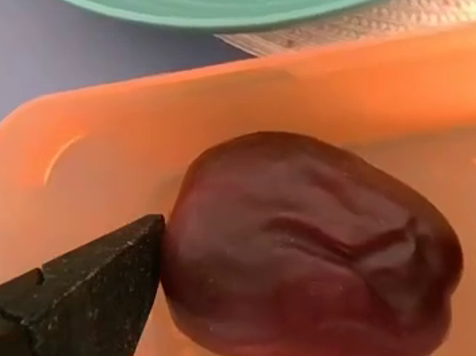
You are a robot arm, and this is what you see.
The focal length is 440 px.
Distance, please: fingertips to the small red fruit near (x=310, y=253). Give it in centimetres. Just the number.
2.0

